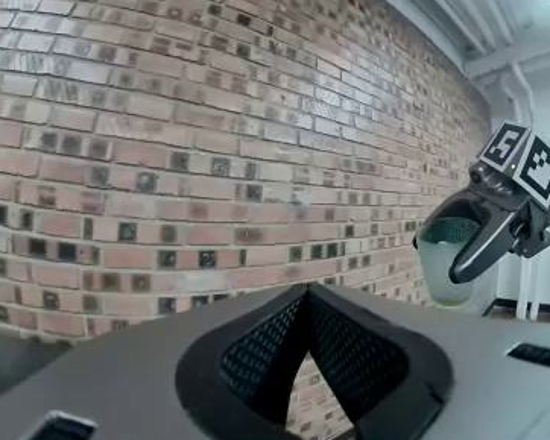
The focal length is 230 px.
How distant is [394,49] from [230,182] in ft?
3.658

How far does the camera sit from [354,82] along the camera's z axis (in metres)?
0.767

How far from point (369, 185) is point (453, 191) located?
84.4cm

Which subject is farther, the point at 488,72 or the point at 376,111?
the point at 488,72

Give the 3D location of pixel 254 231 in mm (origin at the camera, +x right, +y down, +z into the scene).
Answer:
(-57, 32, 646)

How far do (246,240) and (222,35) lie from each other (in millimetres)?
601

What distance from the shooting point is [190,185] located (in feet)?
1.840

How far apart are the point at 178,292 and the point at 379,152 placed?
853mm

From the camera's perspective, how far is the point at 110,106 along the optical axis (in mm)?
453

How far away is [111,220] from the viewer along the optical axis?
49.2cm

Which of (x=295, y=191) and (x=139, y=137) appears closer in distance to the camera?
(x=139, y=137)

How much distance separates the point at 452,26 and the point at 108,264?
8.574ft

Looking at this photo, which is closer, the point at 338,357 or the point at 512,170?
the point at 338,357

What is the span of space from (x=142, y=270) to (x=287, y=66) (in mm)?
723

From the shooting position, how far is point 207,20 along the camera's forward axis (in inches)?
19.98

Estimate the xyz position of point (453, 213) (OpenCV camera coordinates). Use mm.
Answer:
(238, 1, 257)

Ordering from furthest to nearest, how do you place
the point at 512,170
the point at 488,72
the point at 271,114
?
the point at 488,72, the point at 271,114, the point at 512,170

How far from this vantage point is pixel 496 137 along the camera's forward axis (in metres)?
0.188

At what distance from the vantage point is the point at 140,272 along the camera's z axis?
531 millimetres

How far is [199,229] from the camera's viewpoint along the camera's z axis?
58.2cm

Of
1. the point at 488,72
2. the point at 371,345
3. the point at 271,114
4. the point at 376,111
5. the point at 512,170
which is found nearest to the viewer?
the point at 371,345

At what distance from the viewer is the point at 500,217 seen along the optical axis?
0.565ft

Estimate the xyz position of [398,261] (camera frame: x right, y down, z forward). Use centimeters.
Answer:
(54.4, 20.7, 95.3)
